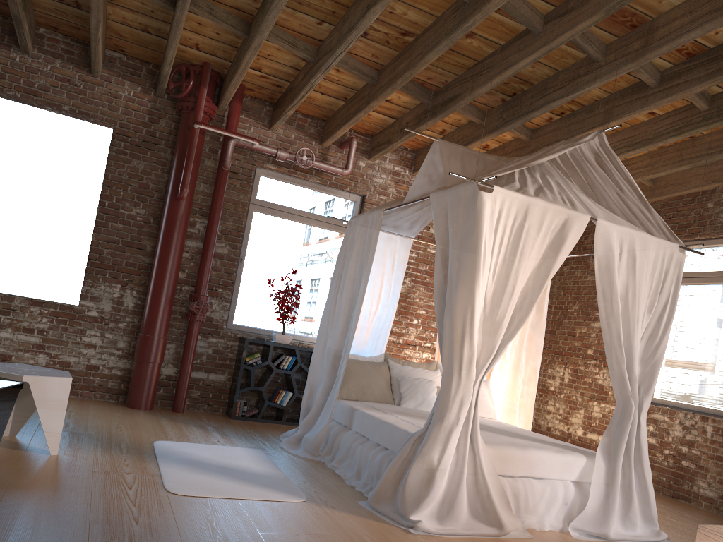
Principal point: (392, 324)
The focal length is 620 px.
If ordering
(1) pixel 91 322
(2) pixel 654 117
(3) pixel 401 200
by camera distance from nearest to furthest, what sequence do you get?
(3) pixel 401 200, (2) pixel 654 117, (1) pixel 91 322

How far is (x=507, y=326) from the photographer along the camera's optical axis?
399 cm

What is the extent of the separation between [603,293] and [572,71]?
6.44ft

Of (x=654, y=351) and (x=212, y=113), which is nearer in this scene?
(x=654, y=351)

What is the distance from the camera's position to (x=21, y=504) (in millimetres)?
2905

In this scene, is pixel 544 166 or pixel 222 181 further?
pixel 222 181

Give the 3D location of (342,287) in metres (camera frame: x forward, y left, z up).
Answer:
(5.49, 0.44, 0.33)

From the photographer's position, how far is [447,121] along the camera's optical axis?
6.47 metres

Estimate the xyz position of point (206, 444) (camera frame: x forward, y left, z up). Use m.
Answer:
(4.96, 1.48, -0.95)

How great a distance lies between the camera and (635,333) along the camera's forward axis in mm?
4319

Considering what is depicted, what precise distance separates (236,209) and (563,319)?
4.37 metres

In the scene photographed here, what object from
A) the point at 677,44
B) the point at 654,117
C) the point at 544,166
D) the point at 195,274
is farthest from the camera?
the point at 195,274

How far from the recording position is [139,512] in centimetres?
308

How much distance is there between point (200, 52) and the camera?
579 cm

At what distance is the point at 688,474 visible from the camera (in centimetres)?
615

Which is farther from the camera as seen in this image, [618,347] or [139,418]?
[139,418]

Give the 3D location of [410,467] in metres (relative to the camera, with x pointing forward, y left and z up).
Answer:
(3.71, -0.11, -0.85)

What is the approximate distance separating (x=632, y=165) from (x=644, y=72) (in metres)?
2.00

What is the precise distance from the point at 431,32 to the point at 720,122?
247 cm

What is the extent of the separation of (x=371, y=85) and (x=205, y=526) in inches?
167

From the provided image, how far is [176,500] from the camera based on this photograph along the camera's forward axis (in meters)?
3.37

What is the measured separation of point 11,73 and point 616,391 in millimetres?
5936

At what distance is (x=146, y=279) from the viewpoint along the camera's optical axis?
626 centimetres
